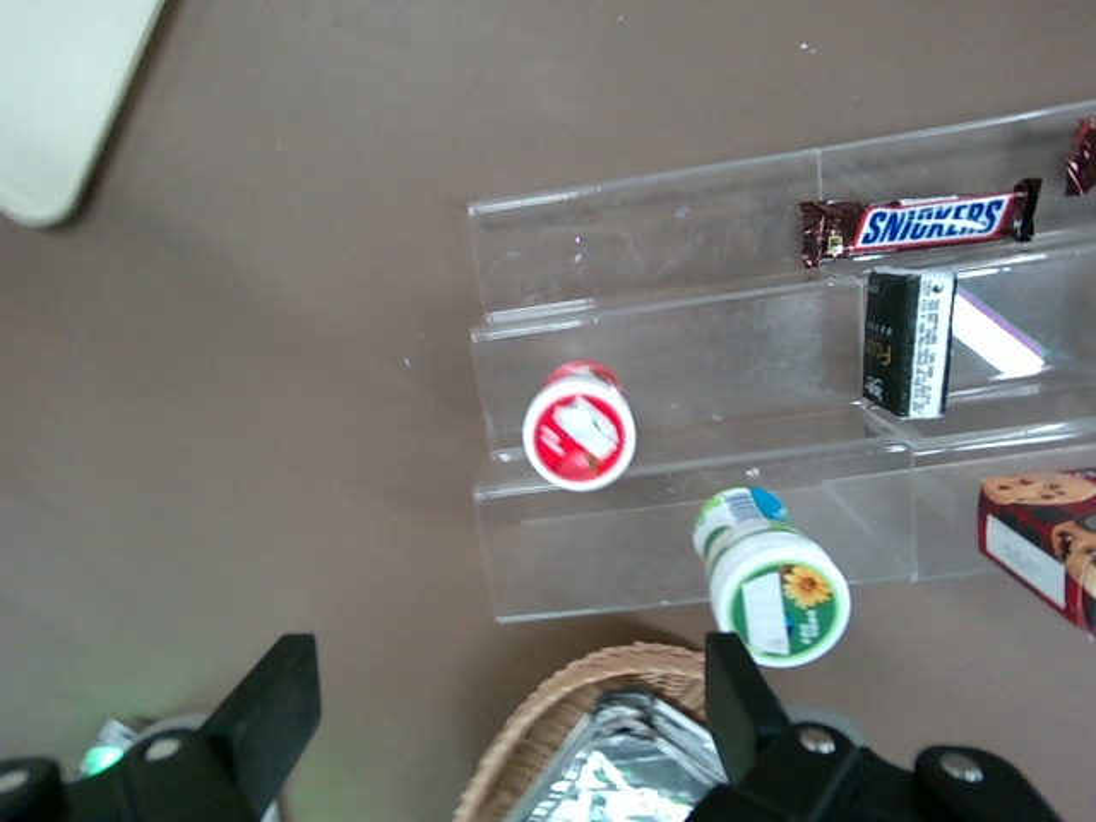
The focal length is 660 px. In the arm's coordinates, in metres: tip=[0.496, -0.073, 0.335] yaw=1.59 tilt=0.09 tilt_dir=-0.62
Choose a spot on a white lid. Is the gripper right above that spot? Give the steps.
White lid: pixel (579, 427)
Where the gripper would land: (556, 450)
Offset right in the image ≈ 0.011 m
Offset up in the image ≈ 0.011 m
Image right, in the arm's axes = (cos(yaw), sin(yaw)) = (cos(1.59), sin(1.59)) = (-0.019, 1.000)
Image up, in the arm's axes = (-sin(yaw), cos(yaw)) = (-1.000, -0.019)
Move = offset right · image right + offset up · image up = 0.011 · (-0.019, 1.000) + 0.011 · (-1.000, -0.019) = (-0.011, 0.011) m
Target = tip + move = (0.496, -0.073) + (-0.011, 0.011) = (0.485, -0.062) m
Distance to move = √((-0.011)² + 0.011²) = 0.016 m
Lined up (within 0.02 m)? 0.016 < 0.02, so yes
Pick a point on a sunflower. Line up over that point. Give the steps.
Sunflower: pixel (809, 589)
Where the gripper would land: (556, 450)
Offset right in the image ≈ 0.106 m
Offset up in the image ≈ -0.045 m
Image right, in the arm's axes = (cos(yaw), sin(yaw)) = (cos(1.59), sin(1.59)) = (-0.019, 1.000)
Image up, in the arm's axes = (-sin(yaw), cos(yaw)) = (-1.000, -0.019)
Move = offset right · image right + offset up · image up = 0.106 · (-0.019, 1.000) + (-0.045) · (-1.000, -0.019) = (0.043, 0.107) m
Target = tip + move = (0.496, -0.073) + (0.043, 0.107) = (0.539, 0.034) m
Distance to move = √(0.043² + 0.107²) = 0.115 m
Lined up before moving (within 0.02 m)? 0.115 ≥ 0.02, so no
